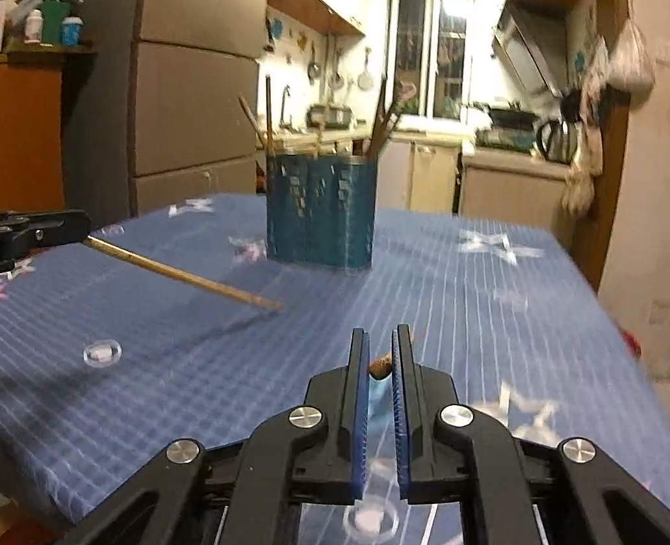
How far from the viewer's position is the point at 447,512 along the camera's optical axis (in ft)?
0.588

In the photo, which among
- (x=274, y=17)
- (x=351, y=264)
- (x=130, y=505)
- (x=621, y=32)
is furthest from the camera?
(x=274, y=17)

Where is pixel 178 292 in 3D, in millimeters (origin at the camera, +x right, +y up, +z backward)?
(-175, -25, -423)

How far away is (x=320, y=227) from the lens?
0.491 m

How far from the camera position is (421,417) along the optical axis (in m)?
0.073

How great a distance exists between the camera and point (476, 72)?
3.052 meters

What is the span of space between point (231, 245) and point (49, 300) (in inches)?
11.05

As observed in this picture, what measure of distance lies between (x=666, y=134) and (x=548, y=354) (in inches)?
51.15

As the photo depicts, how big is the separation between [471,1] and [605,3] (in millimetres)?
2319

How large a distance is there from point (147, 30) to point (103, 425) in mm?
951

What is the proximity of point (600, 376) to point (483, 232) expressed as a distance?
44.5 cm

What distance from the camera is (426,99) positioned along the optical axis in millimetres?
3318

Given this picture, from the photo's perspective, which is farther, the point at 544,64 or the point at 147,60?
the point at 544,64

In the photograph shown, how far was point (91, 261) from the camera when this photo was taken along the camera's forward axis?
1.603 feet

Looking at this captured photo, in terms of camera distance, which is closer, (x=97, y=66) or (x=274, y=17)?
(x=97, y=66)

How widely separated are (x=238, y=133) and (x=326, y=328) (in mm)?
1080

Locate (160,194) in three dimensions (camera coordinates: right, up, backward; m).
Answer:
(-0.478, 0.200, -0.999)

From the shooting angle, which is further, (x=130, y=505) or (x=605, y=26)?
(x=605, y=26)

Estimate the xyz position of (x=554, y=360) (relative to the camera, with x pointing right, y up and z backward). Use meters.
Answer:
(0.188, -0.082, -0.308)

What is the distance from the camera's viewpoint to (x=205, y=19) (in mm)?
947

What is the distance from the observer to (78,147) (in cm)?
99.3

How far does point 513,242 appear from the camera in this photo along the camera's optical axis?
0.640 m

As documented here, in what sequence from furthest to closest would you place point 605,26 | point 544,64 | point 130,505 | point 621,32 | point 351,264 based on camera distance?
1. point 544,64
2. point 605,26
3. point 621,32
4. point 351,264
5. point 130,505
